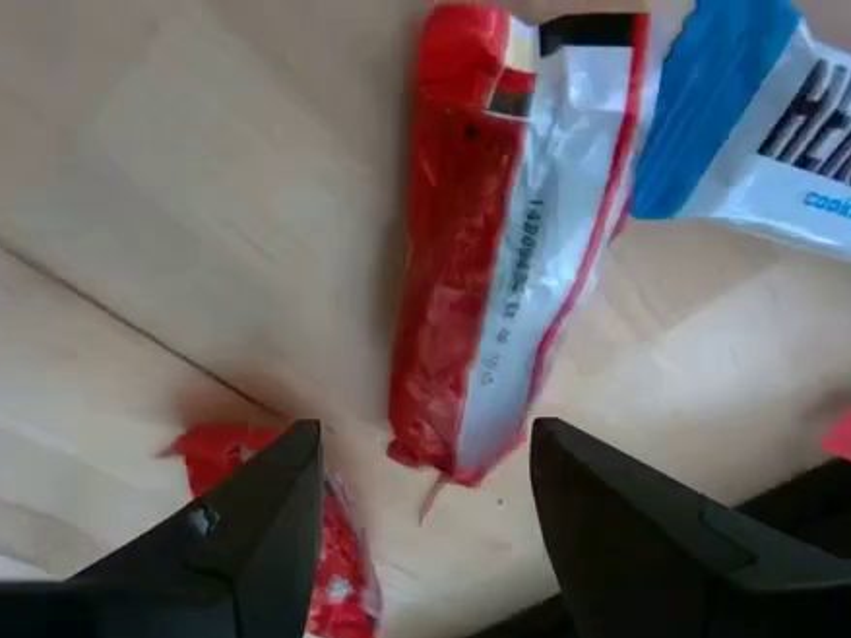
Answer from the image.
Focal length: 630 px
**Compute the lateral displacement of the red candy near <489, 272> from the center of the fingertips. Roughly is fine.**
Right by 5 millimetres.

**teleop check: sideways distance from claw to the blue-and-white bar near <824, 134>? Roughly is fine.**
Right by 56 millimetres.

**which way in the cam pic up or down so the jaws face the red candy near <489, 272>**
Up.

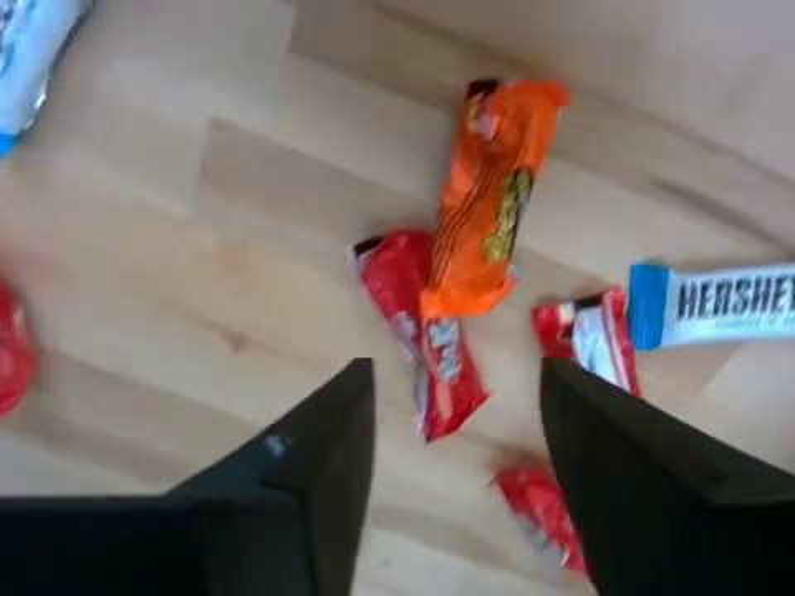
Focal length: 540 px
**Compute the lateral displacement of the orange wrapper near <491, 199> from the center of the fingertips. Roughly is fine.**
Right by 11 millimetres.

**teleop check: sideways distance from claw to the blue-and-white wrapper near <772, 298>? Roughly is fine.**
Right by 115 millimetres.

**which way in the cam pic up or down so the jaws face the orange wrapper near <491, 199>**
Up.

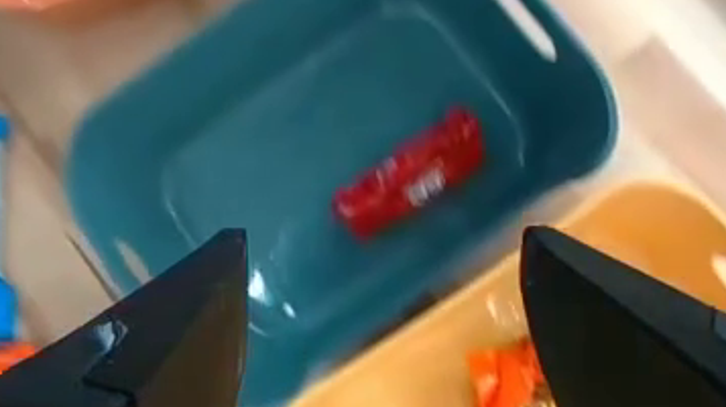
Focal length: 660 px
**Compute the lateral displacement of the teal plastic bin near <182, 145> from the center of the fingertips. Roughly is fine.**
Left by 92 millimetres.

